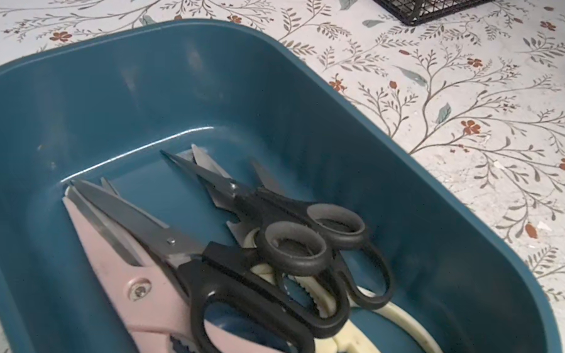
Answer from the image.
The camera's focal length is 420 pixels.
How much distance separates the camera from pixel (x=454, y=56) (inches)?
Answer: I'd say 15.4 inches.
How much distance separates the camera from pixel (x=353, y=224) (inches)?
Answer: I'd say 8.6 inches.
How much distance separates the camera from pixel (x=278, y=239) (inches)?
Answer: I'd say 8.0 inches.
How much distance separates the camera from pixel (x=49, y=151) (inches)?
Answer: I'd say 9.1 inches.
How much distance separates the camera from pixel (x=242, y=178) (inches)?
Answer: I'd say 10.3 inches.
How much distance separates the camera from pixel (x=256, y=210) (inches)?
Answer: I'd say 8.6 inches.
